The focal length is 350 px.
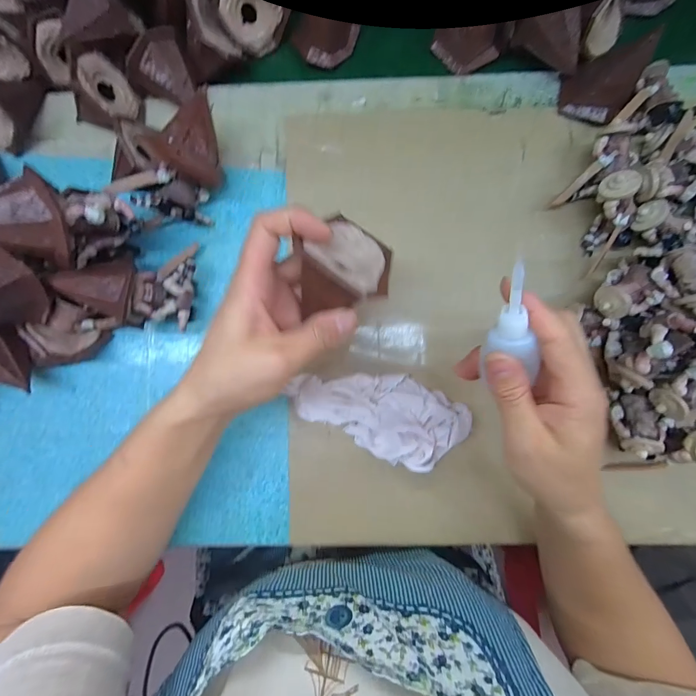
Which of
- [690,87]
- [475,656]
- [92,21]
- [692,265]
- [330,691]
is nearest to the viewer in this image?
[330,691]

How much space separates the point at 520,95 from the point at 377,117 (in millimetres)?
140

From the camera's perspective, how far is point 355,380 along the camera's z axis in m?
0.305

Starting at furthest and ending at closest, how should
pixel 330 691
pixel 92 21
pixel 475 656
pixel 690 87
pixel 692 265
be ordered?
pixel 690 87 → pixel 92 21 → pixel 692 265 → pixel 475 656 → pixel 330 691

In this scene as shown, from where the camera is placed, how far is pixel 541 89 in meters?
0.338

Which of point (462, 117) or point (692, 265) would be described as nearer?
point (692, 265)

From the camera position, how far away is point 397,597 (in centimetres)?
24.7

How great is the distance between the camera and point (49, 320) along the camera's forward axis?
0.296 metres

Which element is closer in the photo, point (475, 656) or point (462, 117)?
point (475, 656)

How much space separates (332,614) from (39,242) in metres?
0.315

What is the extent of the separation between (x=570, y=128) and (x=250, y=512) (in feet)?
1.549

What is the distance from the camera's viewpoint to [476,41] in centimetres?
32.6

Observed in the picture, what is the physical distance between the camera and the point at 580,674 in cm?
26.3

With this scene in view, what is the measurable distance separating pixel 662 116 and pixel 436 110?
198 mm

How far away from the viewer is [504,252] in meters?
0.325

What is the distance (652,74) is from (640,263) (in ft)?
0.606

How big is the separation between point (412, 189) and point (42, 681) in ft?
1.362

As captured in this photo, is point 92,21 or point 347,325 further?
point 92,21

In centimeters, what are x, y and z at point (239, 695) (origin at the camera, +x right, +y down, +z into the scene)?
(-5.3, 16.9, 16.9)

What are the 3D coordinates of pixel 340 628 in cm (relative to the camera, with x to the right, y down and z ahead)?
(-0.5, 16.8, 20.7)

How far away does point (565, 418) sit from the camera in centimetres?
19.3

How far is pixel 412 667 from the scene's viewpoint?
0.183 metres

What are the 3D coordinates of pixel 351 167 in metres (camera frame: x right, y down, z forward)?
(0.004, -0.174, 0.334)
